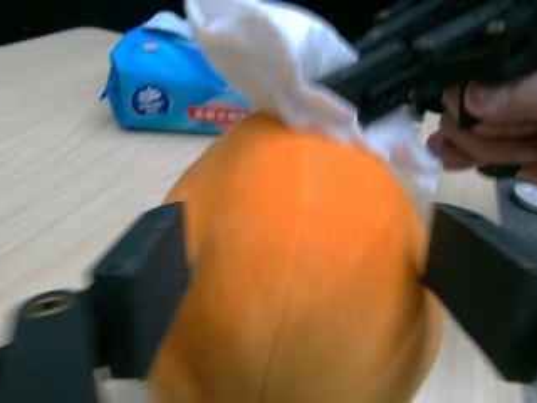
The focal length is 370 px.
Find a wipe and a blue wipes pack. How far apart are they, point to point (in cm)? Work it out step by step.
Wipe: at (274, 47), depth ≈ 11.7 cm
Blue wipes pack: at (170, 96), depth ≈ 31.3 cm
Gap in the image plane ≈ 9.9 cm
Depth gap = 31.3 - 11.7 = 19.6 cm
Straight-line distance = √(gap in the image plane² + depth gap²) = √(9.9² + 19.6²) = 22.0 cm
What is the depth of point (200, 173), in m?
0.120
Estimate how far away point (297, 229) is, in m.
0.104
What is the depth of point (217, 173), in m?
0.109
